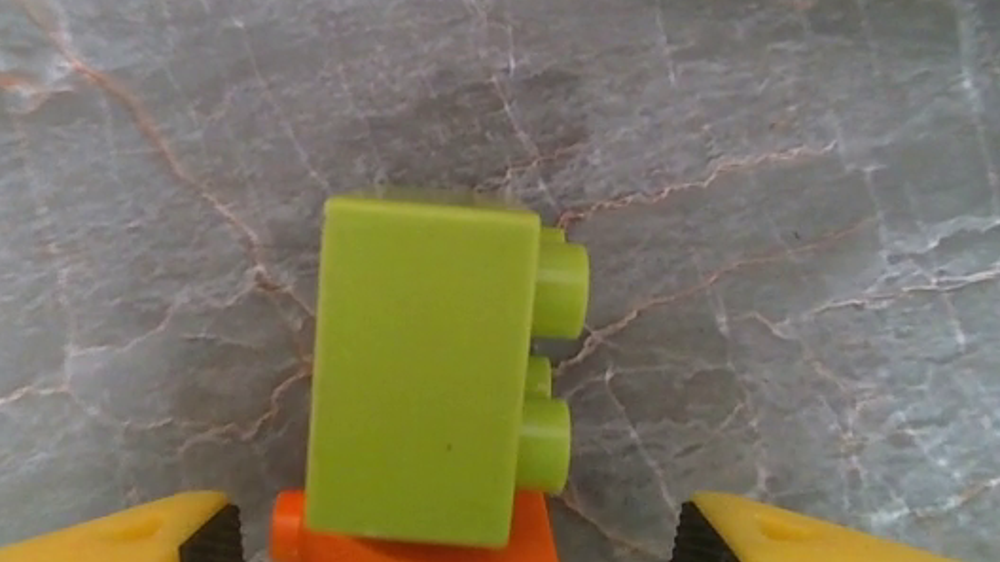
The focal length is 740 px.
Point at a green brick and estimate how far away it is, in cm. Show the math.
Location: (436, 415)
Edge pixels: (432, 542), (460, 199)
Apparent span = √((460 - 432)² + (542 - 199)²) = 344 px
True span ≈ 3.2 cm
Distance from the camera = focal length × true span / apparent span = 740 × 3.2 / 344 = 6.9 cm
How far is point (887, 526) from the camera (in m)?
0.10
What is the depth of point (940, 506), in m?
0.10
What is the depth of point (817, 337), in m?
0.10
